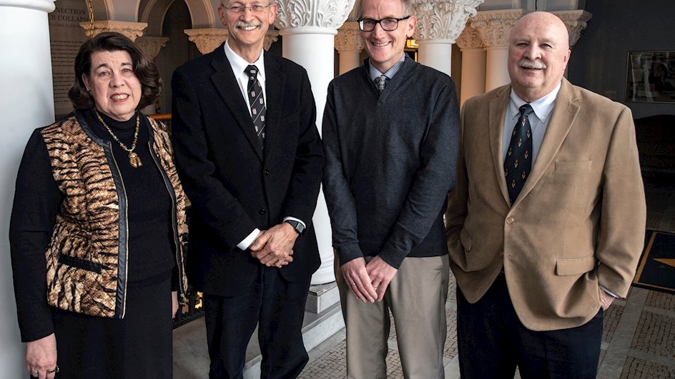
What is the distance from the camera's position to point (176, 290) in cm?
207

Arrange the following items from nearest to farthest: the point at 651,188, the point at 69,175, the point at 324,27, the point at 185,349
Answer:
the point at 69,175 < the point at 185,349 < the point at 324,27 < the point at 651,188

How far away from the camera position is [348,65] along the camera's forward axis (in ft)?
35.6

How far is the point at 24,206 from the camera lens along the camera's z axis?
5.54ft

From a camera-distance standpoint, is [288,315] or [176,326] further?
[176,326]

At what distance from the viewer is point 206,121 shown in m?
2.03

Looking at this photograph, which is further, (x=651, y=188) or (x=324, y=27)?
(x=651, y=188)

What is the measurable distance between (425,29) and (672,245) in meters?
3.61

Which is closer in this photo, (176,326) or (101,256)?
(101,256)

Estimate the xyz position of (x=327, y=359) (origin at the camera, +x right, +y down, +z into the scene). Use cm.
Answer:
(-6, 100, 337)

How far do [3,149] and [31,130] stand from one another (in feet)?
0.38

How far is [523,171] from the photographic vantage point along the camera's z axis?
6.28 ft

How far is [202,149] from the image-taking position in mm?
2004

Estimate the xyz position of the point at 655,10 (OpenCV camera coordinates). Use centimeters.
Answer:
(564, -319, 1030)

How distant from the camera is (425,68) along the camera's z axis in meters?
2.09

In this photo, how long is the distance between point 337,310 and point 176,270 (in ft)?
6.04

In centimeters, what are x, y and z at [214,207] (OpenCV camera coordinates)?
(-43, 6, 200)

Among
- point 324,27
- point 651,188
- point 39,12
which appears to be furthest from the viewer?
point 651,188

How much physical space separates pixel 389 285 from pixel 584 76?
1009cm

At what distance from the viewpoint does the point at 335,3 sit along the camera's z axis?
11.6ft

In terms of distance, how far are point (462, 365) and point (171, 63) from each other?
15624 millimetres

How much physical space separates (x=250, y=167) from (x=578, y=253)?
1.15 metres

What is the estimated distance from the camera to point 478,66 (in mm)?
9238
